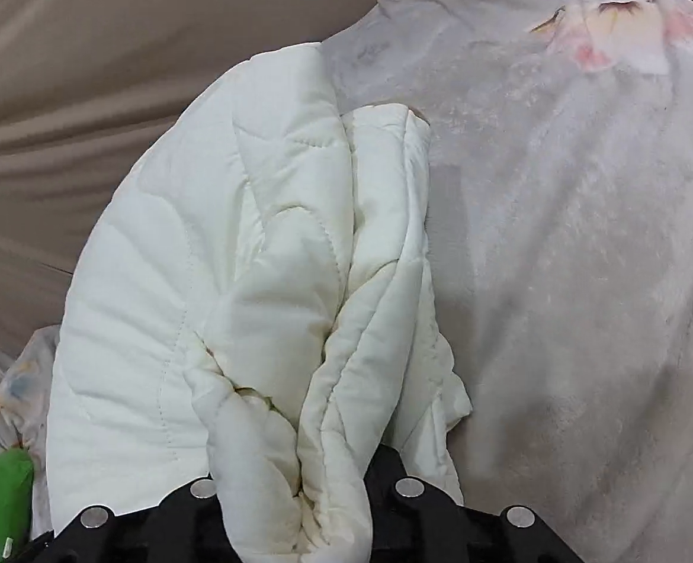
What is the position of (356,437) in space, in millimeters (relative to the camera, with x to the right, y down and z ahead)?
(3, 35, 78)

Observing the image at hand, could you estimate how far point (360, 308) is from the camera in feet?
0.308

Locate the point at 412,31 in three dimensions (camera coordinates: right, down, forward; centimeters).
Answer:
(8.9, -31.4, 37.4)

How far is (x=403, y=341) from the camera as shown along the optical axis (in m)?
0.095

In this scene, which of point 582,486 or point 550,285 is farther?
point 550,285

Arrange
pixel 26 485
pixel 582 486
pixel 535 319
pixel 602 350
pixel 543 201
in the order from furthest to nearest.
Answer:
pixel 26 485, pixel 543 201, pixel 535 319, pixel 602 350, pixel 582 486

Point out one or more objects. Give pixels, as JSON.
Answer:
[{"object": "beige curtain", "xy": [13, 80]}]

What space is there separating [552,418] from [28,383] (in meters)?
1.102

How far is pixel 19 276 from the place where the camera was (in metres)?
0.680

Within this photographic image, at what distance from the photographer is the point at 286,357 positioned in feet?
0.278

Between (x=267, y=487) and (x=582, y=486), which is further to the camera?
(x=582, y=486)

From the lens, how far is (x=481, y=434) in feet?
0.391

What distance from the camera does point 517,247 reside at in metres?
0.157

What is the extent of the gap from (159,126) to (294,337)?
0.664 meters

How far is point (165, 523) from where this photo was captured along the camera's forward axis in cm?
5.5

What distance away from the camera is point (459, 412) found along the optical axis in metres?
0.121

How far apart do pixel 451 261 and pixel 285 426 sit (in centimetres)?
13.0

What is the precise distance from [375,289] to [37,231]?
90.1 centimetres
